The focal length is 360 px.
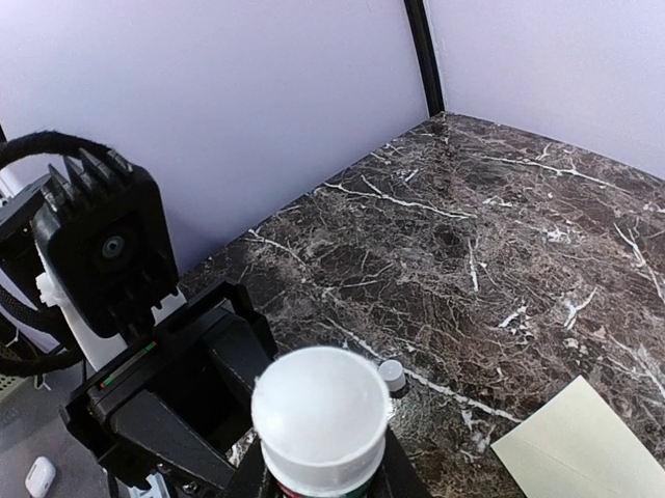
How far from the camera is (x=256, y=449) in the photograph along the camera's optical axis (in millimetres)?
74

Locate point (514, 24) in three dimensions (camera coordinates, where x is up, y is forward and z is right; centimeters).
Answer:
(40.8, 49.0, 34.6)

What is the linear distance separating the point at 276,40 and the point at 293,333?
1.558 feet

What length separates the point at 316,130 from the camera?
655mm

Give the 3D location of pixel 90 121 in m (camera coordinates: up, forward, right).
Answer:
(0.190, 0.428, -0.344)

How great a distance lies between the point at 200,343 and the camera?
128 millimetres

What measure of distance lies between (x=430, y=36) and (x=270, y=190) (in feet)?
1.63

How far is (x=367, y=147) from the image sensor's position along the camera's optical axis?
73.8 centimetres

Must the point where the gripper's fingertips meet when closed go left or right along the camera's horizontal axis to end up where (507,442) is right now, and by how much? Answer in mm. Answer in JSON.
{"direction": "right", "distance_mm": 155}

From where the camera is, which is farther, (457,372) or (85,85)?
(85,85)

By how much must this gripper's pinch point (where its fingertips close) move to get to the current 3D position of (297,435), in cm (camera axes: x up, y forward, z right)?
(2.4, -4.5, -0.4)

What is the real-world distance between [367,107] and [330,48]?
15.1cm

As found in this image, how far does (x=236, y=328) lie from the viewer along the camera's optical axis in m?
0.13

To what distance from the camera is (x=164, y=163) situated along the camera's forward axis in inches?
20.55

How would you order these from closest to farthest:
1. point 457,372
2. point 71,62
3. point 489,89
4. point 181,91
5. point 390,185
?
point 457,372
point 71,62
point 181,91
point 390,185
point 489,89

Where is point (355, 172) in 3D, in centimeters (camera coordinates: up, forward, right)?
(14.2, 64.2, 6.0)

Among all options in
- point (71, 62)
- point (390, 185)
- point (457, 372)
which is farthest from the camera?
point (390, 185)

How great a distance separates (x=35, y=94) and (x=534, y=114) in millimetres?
852

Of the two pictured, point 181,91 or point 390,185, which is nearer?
point 181,91

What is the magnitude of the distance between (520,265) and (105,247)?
1.357ft

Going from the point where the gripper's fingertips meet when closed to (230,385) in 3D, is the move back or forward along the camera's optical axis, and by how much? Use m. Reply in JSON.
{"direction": "forward", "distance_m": 0.033}

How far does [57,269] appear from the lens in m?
0.07

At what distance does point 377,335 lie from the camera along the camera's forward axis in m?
0.37

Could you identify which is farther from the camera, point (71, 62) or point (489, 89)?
point (489, 89)

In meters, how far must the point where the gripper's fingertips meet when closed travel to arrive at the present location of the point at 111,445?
0.09

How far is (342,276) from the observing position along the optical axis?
45.6 cm

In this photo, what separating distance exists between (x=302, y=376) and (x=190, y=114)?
55.7 cm
